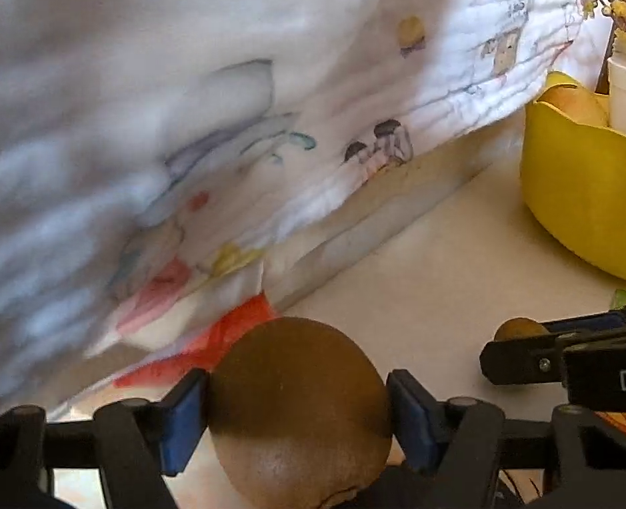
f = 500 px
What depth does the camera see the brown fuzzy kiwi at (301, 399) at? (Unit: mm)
130 mm

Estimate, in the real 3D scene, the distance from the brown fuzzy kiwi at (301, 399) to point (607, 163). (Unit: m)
0.228 m

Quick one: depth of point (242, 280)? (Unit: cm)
16.9 cm

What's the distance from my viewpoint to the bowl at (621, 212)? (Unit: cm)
25.5 cm

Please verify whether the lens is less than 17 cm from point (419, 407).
yes

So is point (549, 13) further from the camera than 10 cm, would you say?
yes

